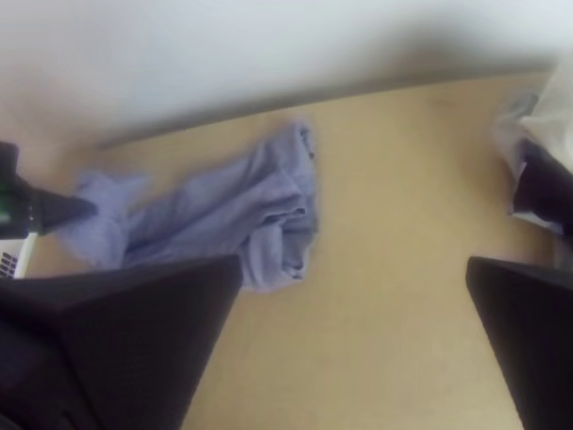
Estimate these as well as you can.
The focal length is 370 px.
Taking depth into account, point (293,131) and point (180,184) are 216mm apart.
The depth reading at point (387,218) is 402mm.
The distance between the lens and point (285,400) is 357mm.
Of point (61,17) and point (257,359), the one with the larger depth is point (61,17).
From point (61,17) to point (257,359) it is 735mm.
